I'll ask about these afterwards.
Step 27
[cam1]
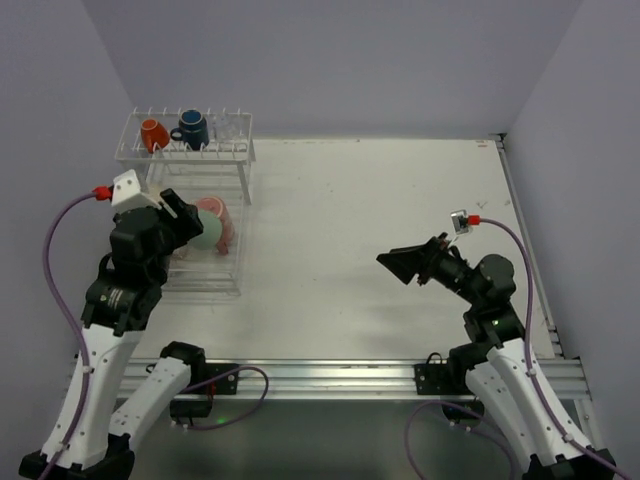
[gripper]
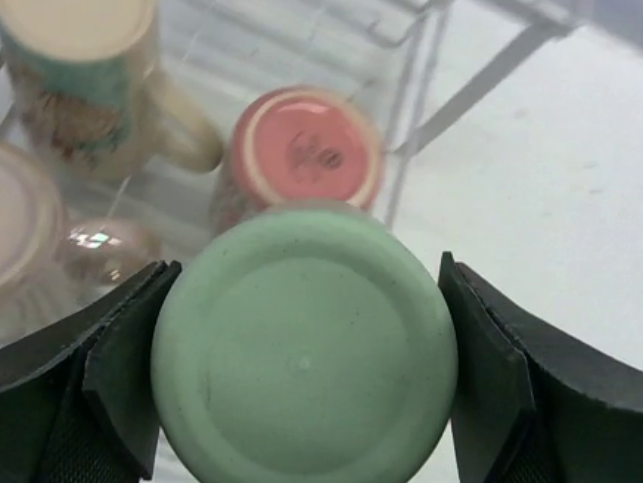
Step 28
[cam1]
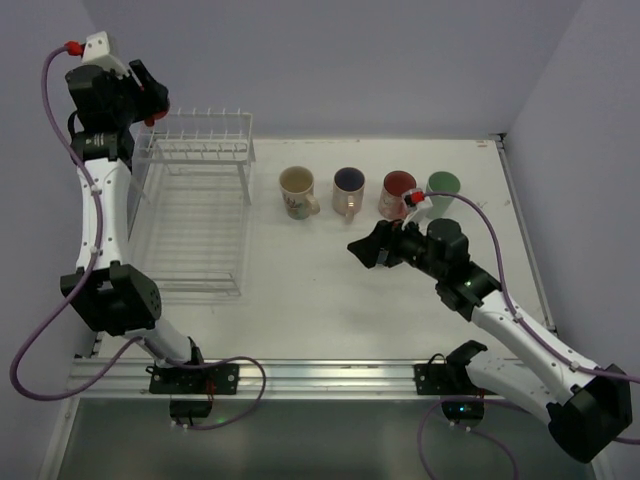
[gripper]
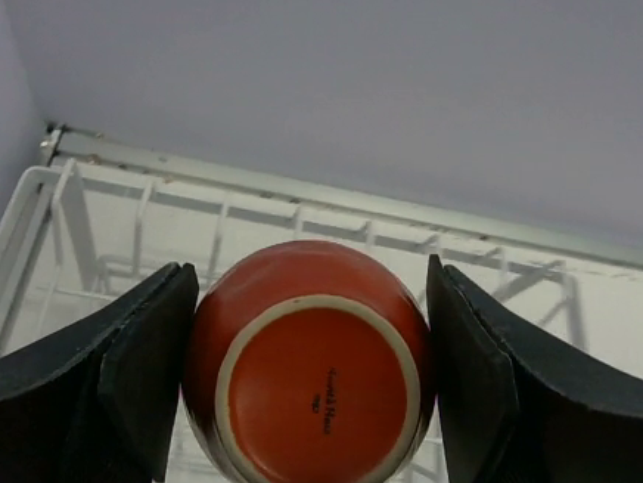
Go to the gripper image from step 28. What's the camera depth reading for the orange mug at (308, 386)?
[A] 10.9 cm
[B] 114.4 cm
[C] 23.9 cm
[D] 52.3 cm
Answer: A
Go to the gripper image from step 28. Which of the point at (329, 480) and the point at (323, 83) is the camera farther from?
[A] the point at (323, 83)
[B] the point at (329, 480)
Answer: A
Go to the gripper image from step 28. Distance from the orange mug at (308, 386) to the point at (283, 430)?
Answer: 0.9 cm
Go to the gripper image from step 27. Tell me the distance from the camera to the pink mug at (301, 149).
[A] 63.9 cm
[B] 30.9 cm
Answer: B
